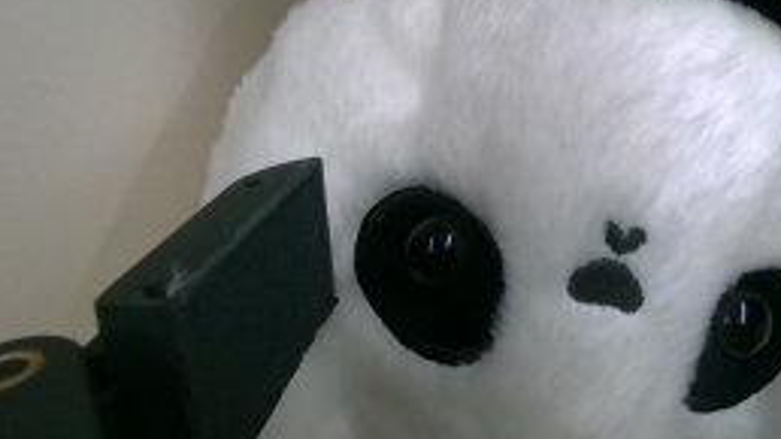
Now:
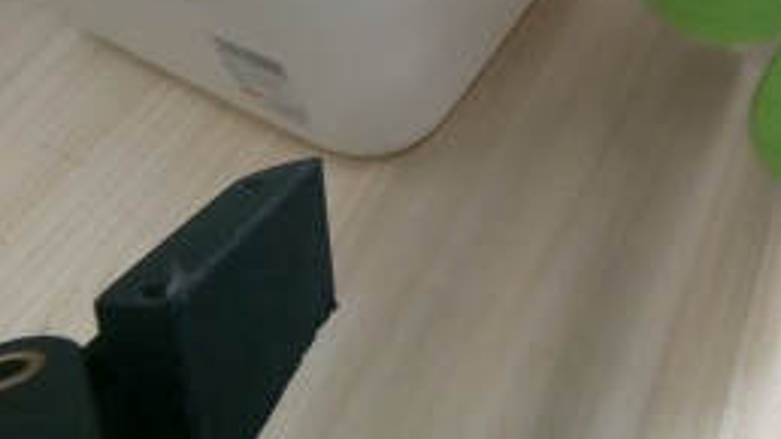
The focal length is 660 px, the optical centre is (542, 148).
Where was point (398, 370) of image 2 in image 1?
out of view
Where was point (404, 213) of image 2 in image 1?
out of view
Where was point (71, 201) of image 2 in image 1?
out of view
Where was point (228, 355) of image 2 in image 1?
on the gripper
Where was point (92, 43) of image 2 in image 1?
out of view
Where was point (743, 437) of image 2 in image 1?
out of view
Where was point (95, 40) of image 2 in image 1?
out of view
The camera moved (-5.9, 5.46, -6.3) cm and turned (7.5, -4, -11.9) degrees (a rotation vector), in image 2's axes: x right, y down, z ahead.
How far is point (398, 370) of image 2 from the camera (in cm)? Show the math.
Match in image 1: out of view, so can't triangulate
Estimated depth ~ 20.6 cm
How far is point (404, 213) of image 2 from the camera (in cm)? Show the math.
Match in image 1: out of view, so can't triangulate
Estimated depth ~ 23.3 cm
